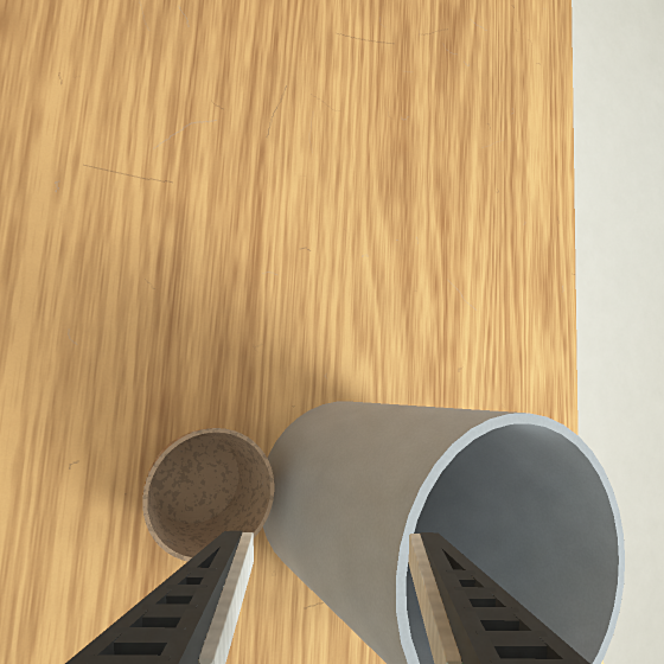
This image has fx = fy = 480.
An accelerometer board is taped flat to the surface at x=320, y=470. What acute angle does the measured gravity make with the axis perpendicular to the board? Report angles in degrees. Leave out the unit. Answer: 90
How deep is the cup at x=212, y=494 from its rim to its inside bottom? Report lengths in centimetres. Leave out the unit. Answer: 3.1
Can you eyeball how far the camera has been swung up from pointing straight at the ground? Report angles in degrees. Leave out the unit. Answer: 26
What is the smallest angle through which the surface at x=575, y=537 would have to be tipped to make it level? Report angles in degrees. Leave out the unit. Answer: 90
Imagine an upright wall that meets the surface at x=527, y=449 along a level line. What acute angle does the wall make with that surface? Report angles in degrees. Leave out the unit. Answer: 0
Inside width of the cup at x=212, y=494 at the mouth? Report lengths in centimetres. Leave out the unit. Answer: 4.5
